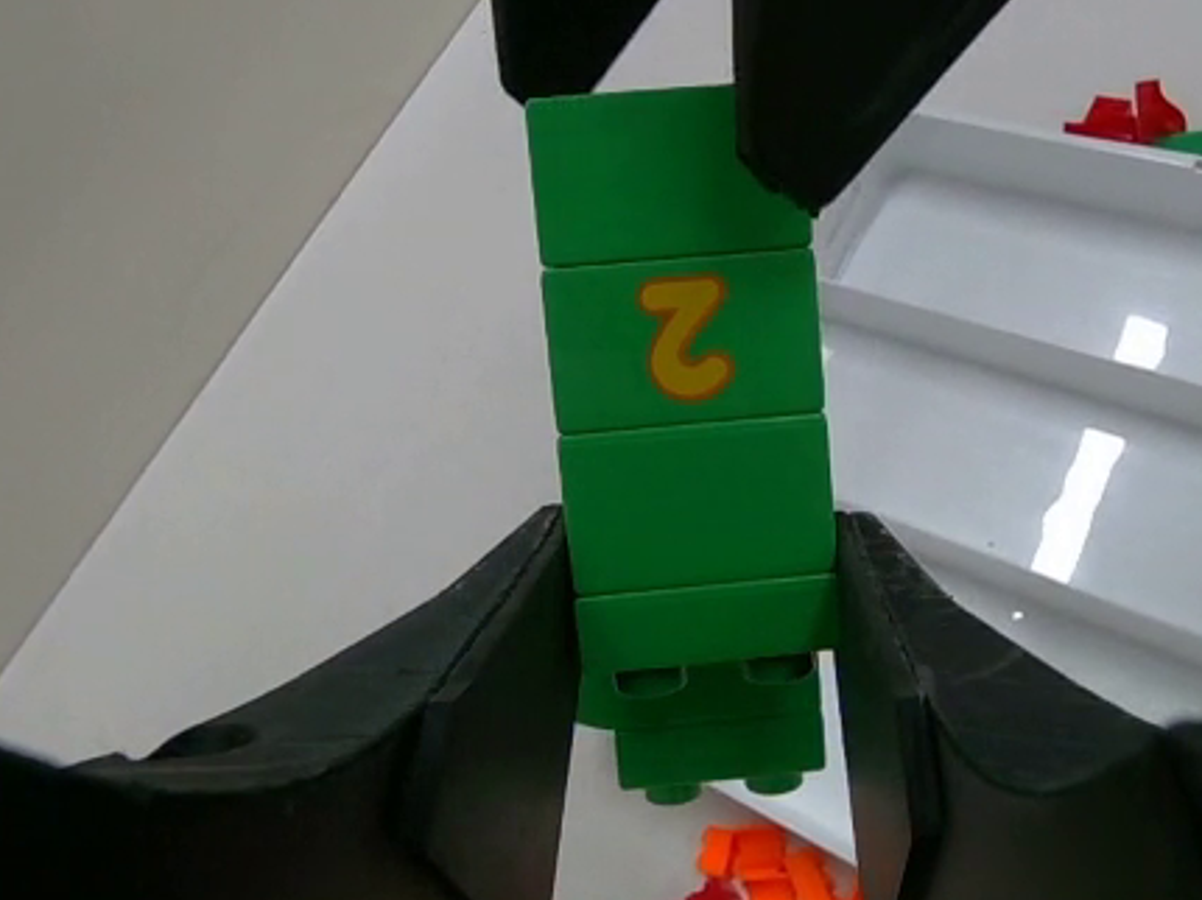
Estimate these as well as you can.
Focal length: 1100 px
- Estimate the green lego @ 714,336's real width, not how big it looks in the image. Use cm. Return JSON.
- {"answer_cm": 1.9}
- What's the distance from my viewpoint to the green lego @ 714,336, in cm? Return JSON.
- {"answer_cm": 12.8}
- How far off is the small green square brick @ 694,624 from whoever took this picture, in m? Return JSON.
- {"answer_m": 0.131}
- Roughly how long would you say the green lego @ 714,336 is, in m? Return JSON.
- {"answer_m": 0.031}
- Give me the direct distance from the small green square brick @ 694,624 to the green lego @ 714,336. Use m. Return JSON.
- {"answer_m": 0.035}
